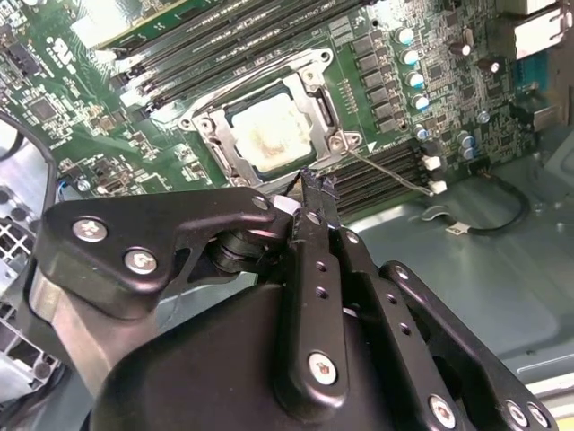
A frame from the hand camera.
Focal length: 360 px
The spot at pixel 106,303 and the spot at pixel 374,206: which is further from the camera?
the spot at pixel 374,206
The spot at pixel 472,22 and the spot at pixel 424,225: which one is nearer to the camera?
the spot at pixel 472,22
Which of the spot at pixel 213,212 or the spot at pixel 89,134 is the shorter distance from the camera?
the spot at pixel 213,212
Give the depth of the spot at pixel 72,17 relative to the camera.
0.189 metres
Give me the direct distance from the spot at pixel 424,225 to the spot at pixel 374,206.
0.038 metres
